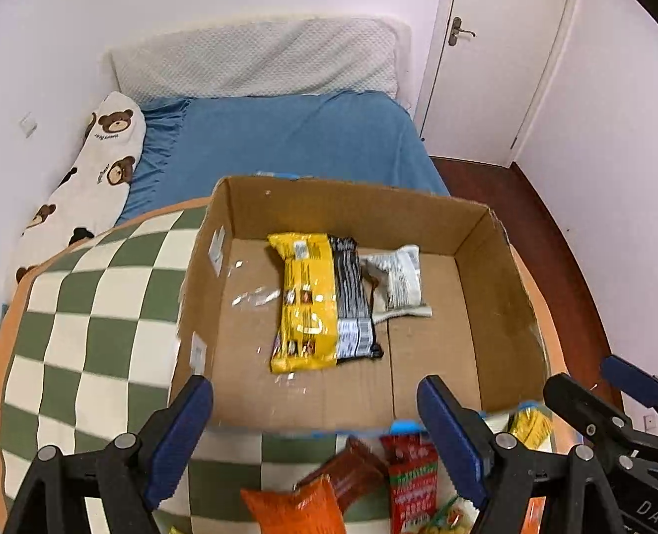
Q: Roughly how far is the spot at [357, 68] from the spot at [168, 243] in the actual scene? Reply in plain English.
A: approx 1.42 meters
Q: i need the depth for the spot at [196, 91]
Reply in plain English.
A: The camera is 1.29 meters from the spot at [196, 91].
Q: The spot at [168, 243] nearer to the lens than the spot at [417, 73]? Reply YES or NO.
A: YES.
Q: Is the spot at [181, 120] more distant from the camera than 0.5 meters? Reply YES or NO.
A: YES.
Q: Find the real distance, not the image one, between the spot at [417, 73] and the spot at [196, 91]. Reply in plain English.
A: It comes to 1.20 meters.
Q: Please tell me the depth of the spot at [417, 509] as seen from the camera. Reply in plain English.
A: I'd estimate 0.25 meters.
